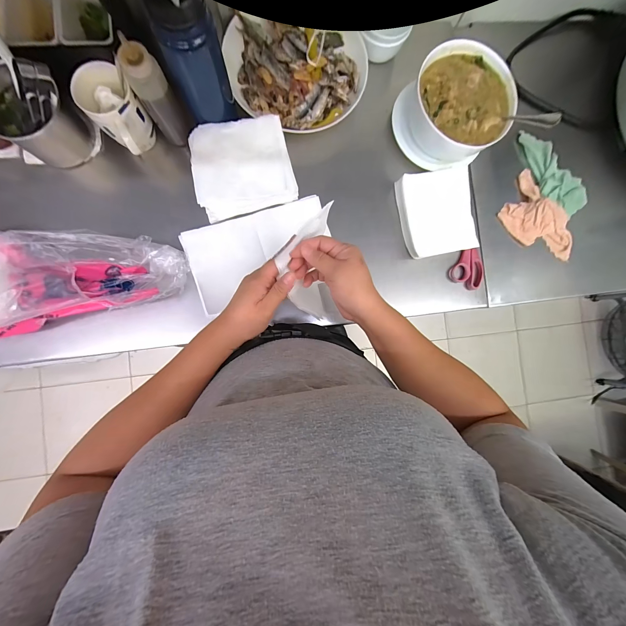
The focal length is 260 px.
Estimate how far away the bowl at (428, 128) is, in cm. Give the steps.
Edges: (460, 38), (460, 161)
True size ≈ 23.1 cm
Size in the image = 161 - 38 = 123 px
Distance from the camera = focal length * true size / size in the image = 260 * 23.1 / 123 = 48.8 cm
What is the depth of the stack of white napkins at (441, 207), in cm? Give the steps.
Edges: (428, 172), (441, 255)
True size ≈ 16.0 cm
Size in the image = sqrt((441 - 428)^2 + (255 - 172)^2) = 84 px
Distance from the camera = focal length * true size / size in the image = 260 * 16.0 / 84 = 49.5 cm
